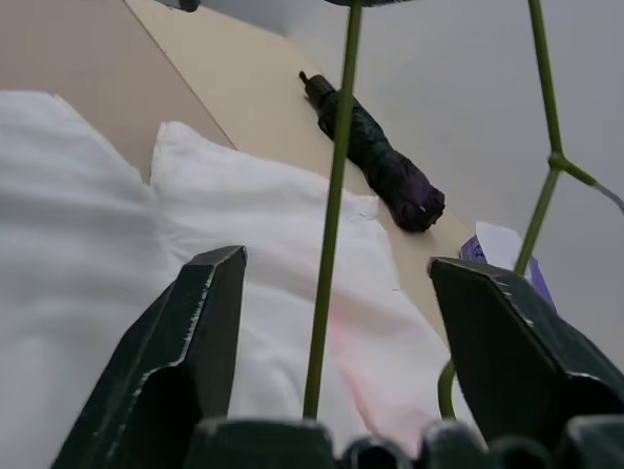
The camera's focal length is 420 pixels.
Input: Would you say the spot at pixel (409,192) sits under 1.2 m away from the camera?
Output: Yes
Input: What's the range from the camera to the spot at pixel (205,339)? Tell me briefly.
Output: The spot at pixel (205,339) sits about 0.066 m away.
Input: What's the distance from my viewpoint to the spot at pixel (224,123)? Tell me briefly.
Output: Maybe 0.472 m.
Input: Am I right that the spot at pixel (294,220) is closer to the camera than the spot at pixel (236,220), or not?
Output: No
Input: Which one is farther, camera-wise: the spot at pixel (66,257) or the spot at pixel (109,18)? Tell me briefly.
Output: My answer is the spot at pixel (109,18).
Input: Give an estimate of the distance between the spot at pixel (205,339) and the spot at pixel (236,220). Tell me briefly.
Output: Roughly 0.284 m.
